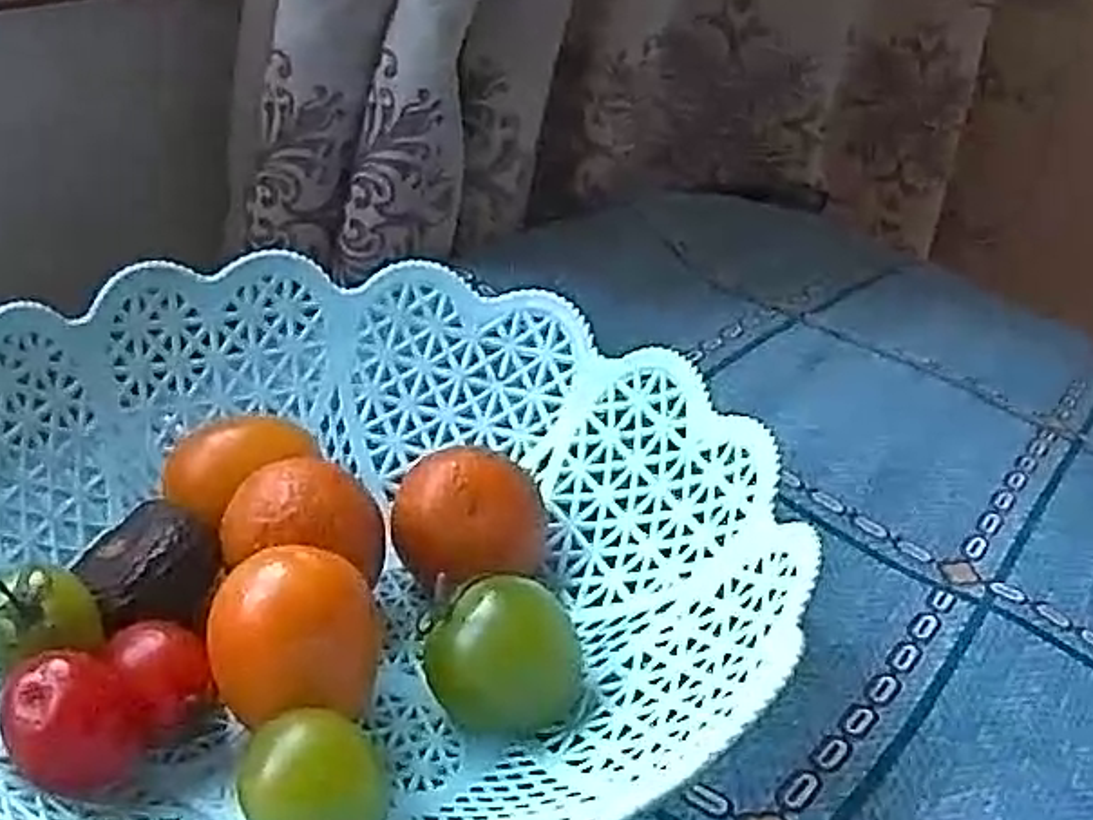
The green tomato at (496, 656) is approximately 3.4 cm in width.
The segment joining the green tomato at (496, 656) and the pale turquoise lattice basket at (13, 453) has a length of 13.7 cm.
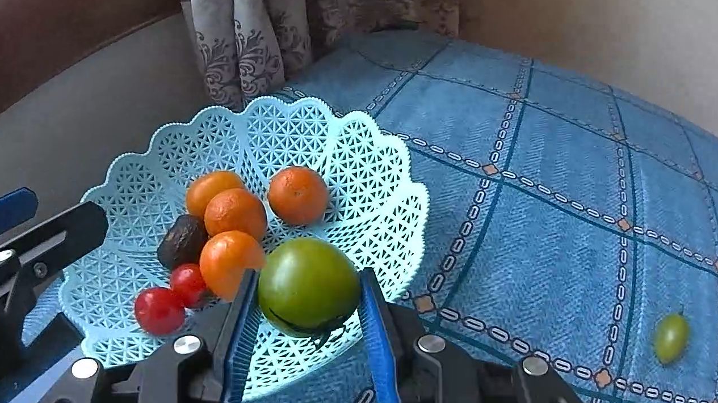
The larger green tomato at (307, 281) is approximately 3.2 cm in width.
